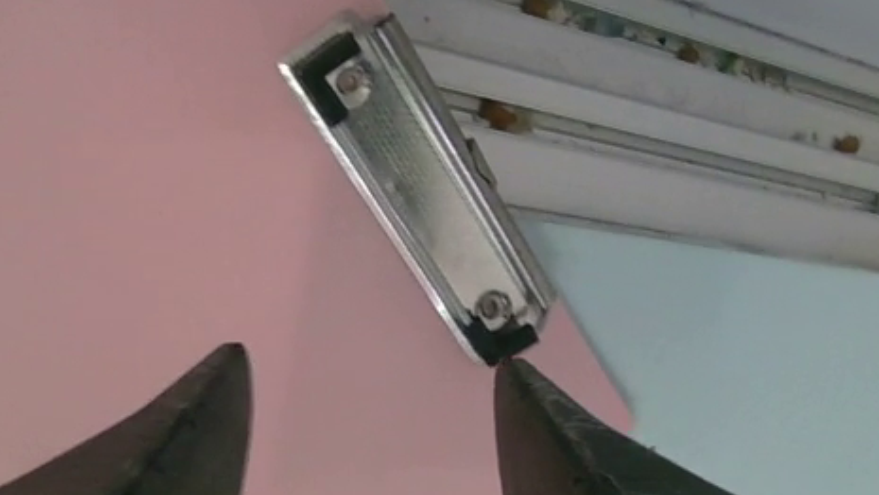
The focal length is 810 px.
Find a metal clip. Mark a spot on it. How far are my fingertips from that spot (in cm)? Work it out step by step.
Where the fingertips would meet: at (366, 379), depth ≈ 14.9 cm
Metal clip: at (367, 91), depth ≈ 19.0 cm
Forward = object depth - fingertip depth = 19.0 - 14.9 = 4.1 cm
Right of the fingertips ≈ 0.0 cm
Down from the fingertips ≈ -6.2 cm
Straight-line distance = √(forward² + right² + down²) = √(4.1² + 0.0² + (-6.2)²) = 7.4 cm
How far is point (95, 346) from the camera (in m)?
0.185
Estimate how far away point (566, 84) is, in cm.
24.5
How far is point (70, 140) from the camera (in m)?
0.173
